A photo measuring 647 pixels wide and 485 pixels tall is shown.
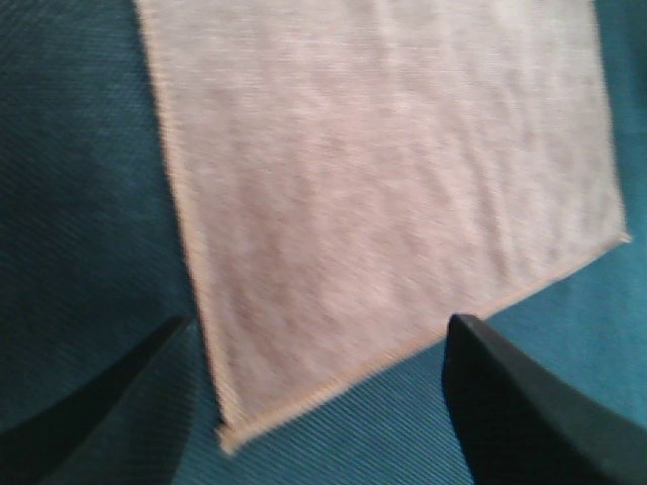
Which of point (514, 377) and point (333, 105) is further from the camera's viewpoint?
point (333, 105)

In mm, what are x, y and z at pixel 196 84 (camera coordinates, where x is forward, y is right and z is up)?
(165, -41, 45)

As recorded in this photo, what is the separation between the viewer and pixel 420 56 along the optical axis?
240 millimetres

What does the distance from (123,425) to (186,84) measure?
4.52 inches

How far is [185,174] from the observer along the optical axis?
0.160 m

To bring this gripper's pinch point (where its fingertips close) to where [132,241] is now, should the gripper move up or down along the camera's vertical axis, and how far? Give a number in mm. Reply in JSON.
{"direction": "up", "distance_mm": 25}

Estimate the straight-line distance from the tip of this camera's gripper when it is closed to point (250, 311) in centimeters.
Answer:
5.5

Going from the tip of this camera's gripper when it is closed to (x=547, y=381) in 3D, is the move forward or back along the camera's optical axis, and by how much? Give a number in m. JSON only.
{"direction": "back", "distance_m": 0.034}

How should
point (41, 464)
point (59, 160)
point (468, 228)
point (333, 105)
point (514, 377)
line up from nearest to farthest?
1. point (41, 464)
2. point (514, 377)
3. point (59, 160)
4. point (333, 105)
5. point (468, 228)

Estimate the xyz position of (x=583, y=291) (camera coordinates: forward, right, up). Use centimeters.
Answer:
(32.8, 17.1, -4.6)

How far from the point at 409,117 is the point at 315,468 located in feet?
0.499

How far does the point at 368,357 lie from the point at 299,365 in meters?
0.035

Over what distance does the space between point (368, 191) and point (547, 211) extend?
151mm

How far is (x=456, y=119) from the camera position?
254mm

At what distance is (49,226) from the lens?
0.443 ft

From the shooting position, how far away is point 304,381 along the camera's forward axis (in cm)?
18.2

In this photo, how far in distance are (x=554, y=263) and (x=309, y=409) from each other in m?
0.196

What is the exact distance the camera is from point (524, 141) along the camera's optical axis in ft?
0.965

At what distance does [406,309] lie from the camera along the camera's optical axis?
8.65 inches

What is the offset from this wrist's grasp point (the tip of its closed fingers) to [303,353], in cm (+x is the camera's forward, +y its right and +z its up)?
(6.2, -0.7, -1.7)

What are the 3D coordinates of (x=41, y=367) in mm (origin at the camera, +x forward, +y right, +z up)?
(131, -73, -38)

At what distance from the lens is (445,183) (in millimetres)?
244

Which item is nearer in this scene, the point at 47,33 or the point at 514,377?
the point at 514,377

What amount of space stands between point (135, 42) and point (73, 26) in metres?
0.017

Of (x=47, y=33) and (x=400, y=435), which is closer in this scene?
(x=47, y=33)

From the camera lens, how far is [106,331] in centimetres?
14.2

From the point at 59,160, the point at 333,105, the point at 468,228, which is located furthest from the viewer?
the point at 468,228
